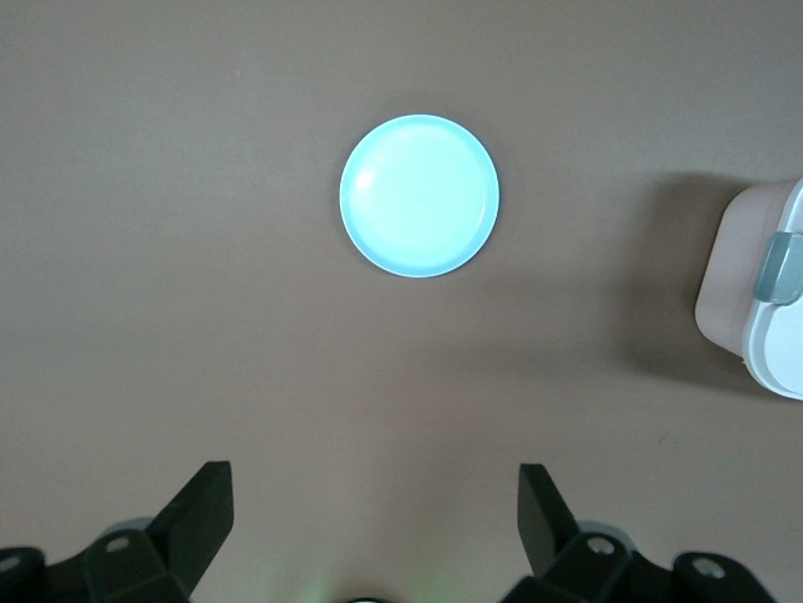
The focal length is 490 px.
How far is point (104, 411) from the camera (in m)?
0.637
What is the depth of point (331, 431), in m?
0.641
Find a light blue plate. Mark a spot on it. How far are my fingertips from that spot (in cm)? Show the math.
Where the fingertips would meet: at (374, 491), depth ~ 16.4 cm
Light blue plate: at (419, 185), depth ~ 57.7 cm
Forward = object depth - fingertip depth = 57.7 - 16.4 = 41.3 cm
Right of the fingertips ~ 2.7 cm
Down from the fingertips ~ -20.6 cm
Straight-line distance = sqrt(forward**2 + right**2 + down**2) = sqrt(41.3**2 + 2.7**2 + (-20.6)**2) = 46.2 cm
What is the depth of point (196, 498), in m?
0.127
